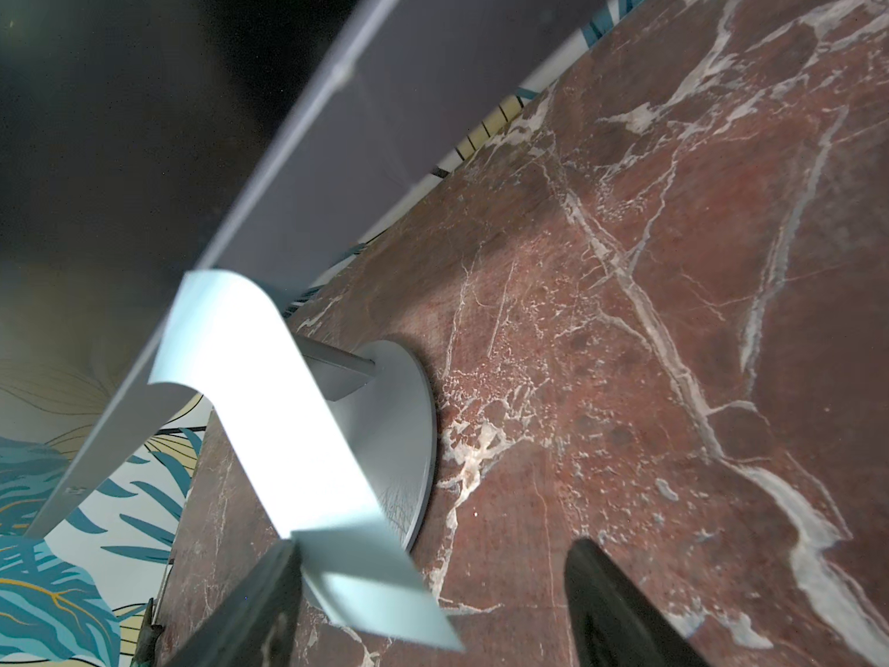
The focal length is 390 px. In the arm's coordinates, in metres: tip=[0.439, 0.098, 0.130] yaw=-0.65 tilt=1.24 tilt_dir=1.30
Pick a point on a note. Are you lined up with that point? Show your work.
Note: at (281, 427)
Spot straight below the gripper: (433, 557)
Gap right in the picture ≈ 0.002 m
Gap up in the picture ≈ 0.018 m
Picture right, in the arm's axes = (cos(yaw), sin(yaw)) = (cos(-0.65), sin(-0.65)) = (0.796, -0.605)
Picture up, in the arm's axes = (-sin(yaw), cos(yaw)) = (0.605, 0.796)
Move = gap right · picture right + gap up · picture up = 0.002 · (0.796, -0.605) + 0.018 · (0.605, 0.796) = (0.012, 0.013) m
Target = tip + move = (0.439, 0.098) + (0.012, 0.013) = (0.451, 0.111) m
Distance to move = √(0.012² + 0.013²) = 0.018 m
Lined up (within 0.02 m)? 0.018 < 0.02, so yes
